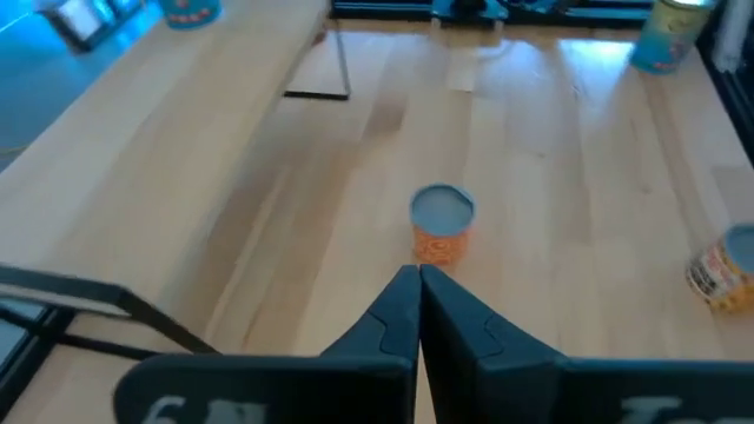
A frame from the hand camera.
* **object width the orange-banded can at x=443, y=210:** 5.6 cm
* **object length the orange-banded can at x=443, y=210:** 8.3 cm
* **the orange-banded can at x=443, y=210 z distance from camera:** 38.0 cm
